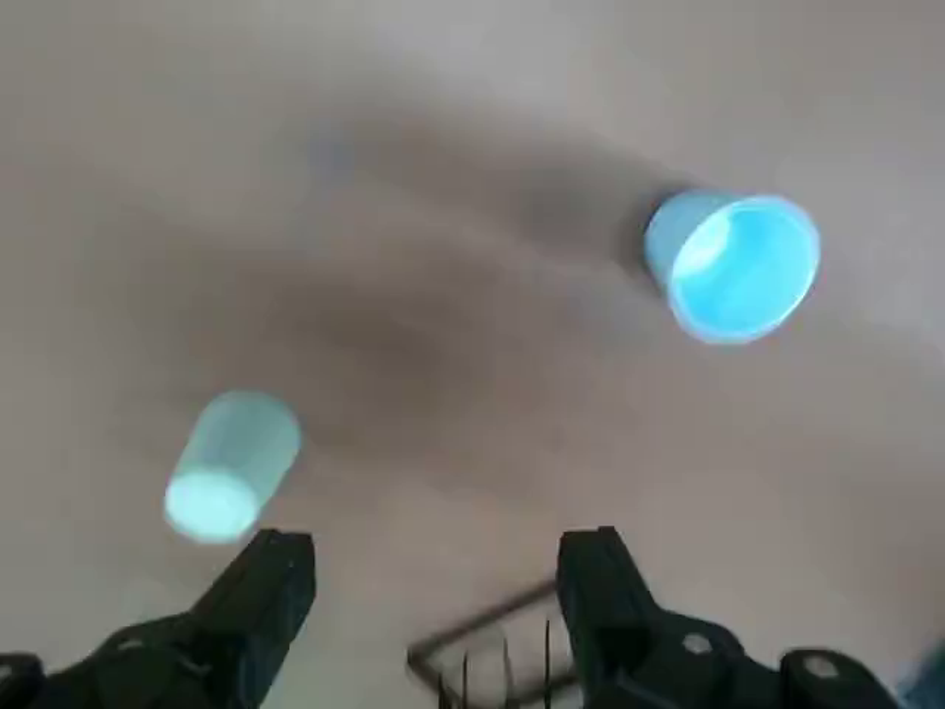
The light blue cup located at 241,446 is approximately 0.064 m in width.
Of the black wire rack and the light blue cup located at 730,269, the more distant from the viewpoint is the black wire rack.
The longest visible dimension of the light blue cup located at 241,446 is 0.107 m.
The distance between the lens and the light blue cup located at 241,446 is 0.372 m.
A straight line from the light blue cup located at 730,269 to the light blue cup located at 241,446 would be 0.334 m long.
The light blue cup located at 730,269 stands 0.082 m high.
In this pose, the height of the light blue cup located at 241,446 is 0.084 m.
